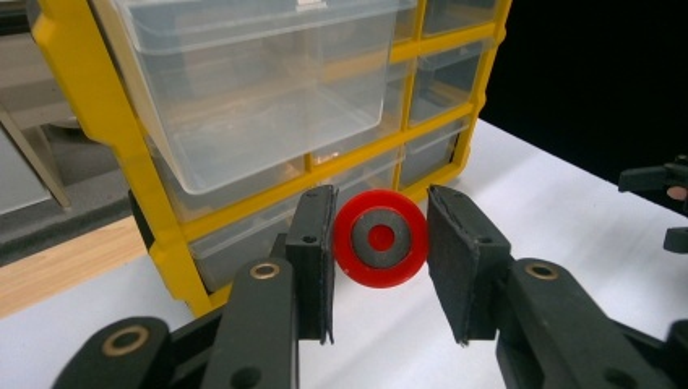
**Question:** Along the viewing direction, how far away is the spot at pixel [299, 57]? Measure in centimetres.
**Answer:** 14.9 centimetres

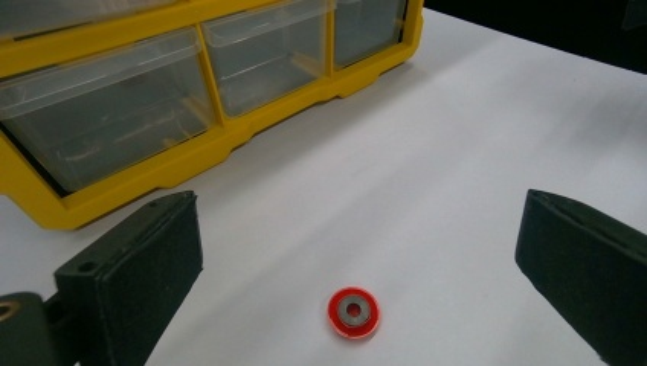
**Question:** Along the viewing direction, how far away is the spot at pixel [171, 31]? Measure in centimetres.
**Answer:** 20.2 centimetres

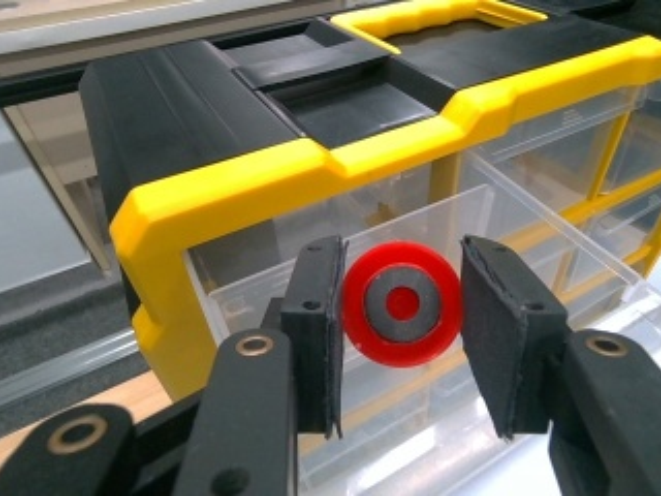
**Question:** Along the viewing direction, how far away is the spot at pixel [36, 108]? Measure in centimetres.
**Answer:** 115.6 centimetres

